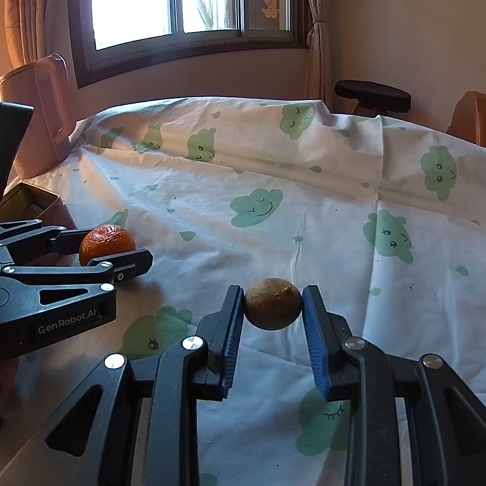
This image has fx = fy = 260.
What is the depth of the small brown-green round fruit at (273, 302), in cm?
11.8
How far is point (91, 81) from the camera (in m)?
0.840
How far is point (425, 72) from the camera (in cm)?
161.8
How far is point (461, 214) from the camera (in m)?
0.225
